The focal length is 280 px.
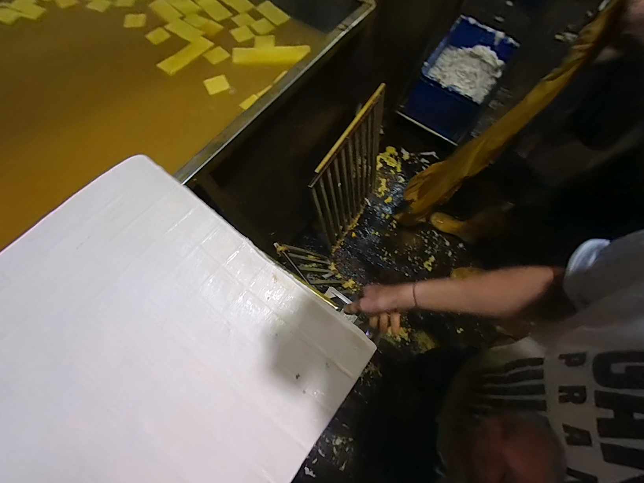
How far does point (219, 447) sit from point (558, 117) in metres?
1.64

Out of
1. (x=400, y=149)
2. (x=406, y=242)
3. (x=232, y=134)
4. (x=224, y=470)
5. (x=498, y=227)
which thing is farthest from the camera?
(x=400, y=149)

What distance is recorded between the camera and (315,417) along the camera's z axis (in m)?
0.35

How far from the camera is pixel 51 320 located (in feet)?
1.23

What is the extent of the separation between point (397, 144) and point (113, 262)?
164.9cm

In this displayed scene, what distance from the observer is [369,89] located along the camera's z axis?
3.342 feet

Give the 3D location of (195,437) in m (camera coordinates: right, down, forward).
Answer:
(-0.158, 0.244, 0.343)

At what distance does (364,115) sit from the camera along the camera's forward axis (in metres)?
1.02

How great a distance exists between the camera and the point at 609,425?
7.62 inches

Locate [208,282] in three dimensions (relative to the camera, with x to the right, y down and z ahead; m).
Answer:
(-0.168, 0.060, 0.407)

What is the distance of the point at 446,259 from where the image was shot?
1441 millimetres

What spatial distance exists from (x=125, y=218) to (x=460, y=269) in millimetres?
1403

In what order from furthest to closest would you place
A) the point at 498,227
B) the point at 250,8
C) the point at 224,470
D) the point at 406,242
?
the point at 406,242, the point at 498,227, the point at 250,8, the point at 224,470

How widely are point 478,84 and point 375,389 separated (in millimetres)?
1568

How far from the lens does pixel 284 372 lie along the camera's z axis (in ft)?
1.23

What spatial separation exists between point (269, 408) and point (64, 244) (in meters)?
0.38

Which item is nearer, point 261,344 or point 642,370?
point 642,370

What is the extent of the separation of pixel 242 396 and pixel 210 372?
54 millimetres

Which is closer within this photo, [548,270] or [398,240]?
[548,270]

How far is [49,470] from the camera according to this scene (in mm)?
324

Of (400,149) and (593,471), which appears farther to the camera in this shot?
(400,149)

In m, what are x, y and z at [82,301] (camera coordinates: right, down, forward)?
(-0.333, 0.084, 0.384)

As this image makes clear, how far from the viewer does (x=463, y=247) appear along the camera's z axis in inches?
56.85
